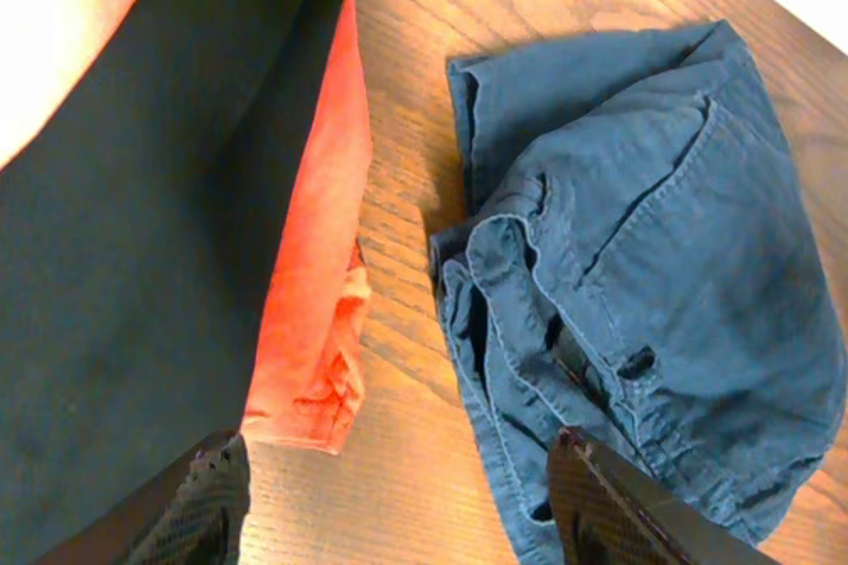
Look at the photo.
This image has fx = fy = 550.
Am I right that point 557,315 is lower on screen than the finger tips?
No
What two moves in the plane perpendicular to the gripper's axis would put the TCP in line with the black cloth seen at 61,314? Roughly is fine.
Left 0.13 meters, then down 0.04 meters
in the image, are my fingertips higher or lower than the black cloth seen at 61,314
Lower
